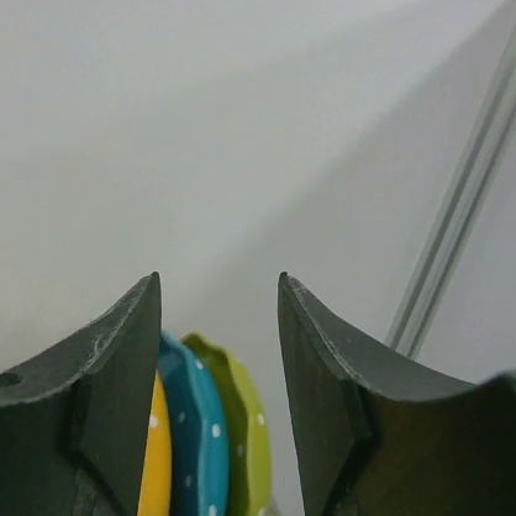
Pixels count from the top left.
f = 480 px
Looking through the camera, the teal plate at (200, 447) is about 27.3 cm away.
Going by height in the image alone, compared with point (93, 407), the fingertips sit higher.
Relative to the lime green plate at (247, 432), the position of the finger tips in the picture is higher.
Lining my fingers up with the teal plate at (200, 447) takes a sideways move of 1.2 cm to the left.
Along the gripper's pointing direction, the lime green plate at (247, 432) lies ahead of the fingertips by 1.0 cm.
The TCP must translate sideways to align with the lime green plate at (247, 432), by 1.5 cm to the right.
